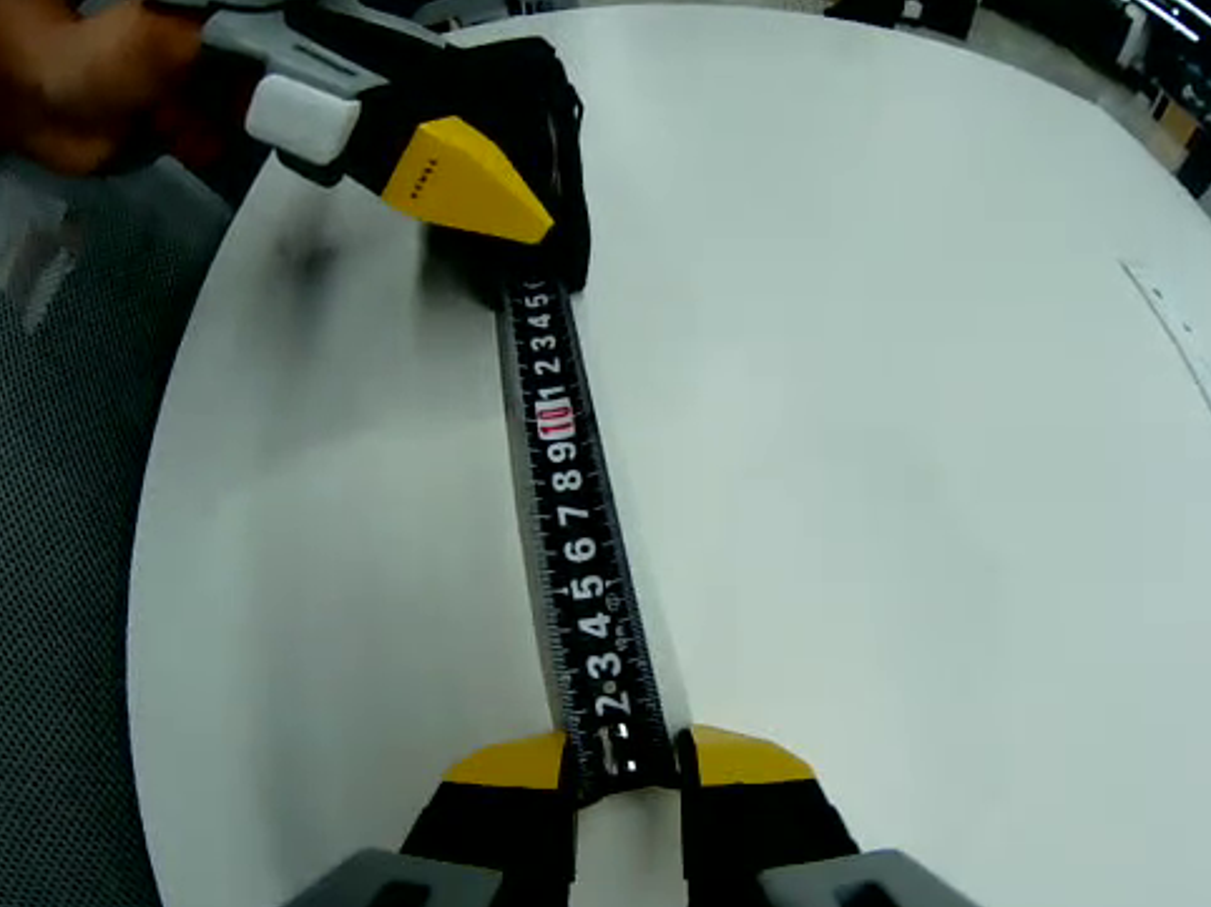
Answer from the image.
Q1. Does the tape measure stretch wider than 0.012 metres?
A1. yep

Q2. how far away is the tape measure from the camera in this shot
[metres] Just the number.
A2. 0.121

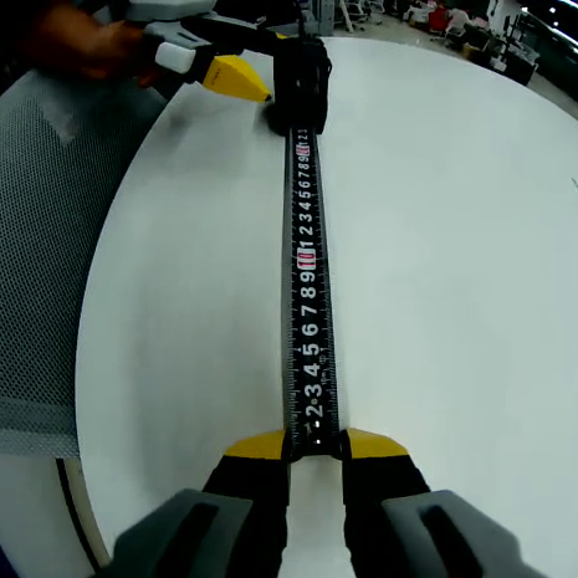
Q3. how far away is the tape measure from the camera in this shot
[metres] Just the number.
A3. 0.118

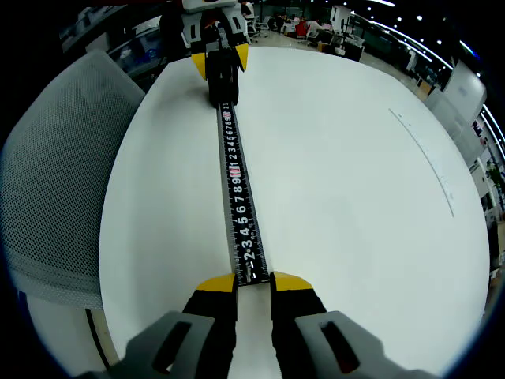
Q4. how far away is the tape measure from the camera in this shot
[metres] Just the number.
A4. 0.133

